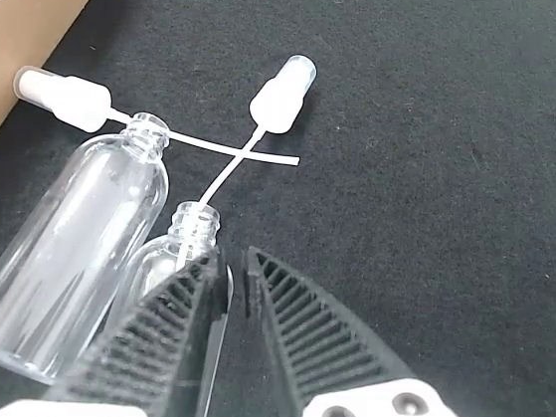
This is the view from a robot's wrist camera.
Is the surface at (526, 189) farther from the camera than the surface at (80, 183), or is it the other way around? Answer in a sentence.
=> The surface at (526, 189) is farther.
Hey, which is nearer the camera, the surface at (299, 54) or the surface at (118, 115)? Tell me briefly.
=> The surface at (118, 115), by the look of it.
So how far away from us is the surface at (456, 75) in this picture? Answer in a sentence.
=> It's about 26.7 cm away.
